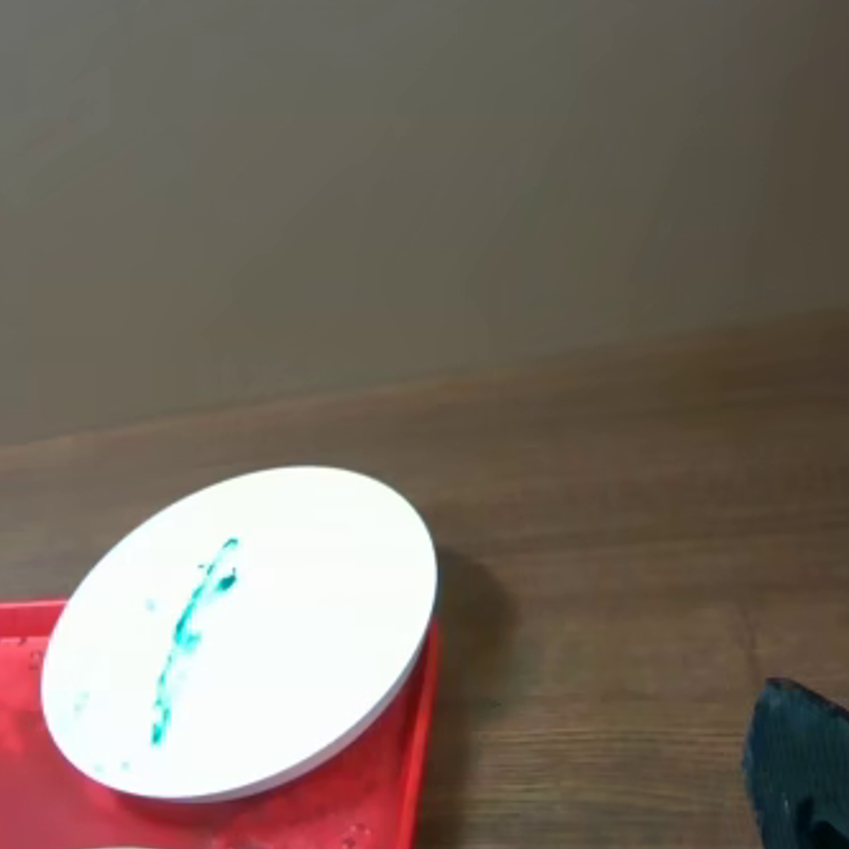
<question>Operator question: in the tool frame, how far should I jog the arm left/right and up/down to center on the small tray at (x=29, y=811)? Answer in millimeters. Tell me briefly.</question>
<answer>The gripper should go 130 mm left and 214 mm down.</answer>
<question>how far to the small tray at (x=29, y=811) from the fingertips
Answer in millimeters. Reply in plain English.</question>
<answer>Distance from the fingertips to the small tray at (x=29, y=811): 298 mm.</answer>
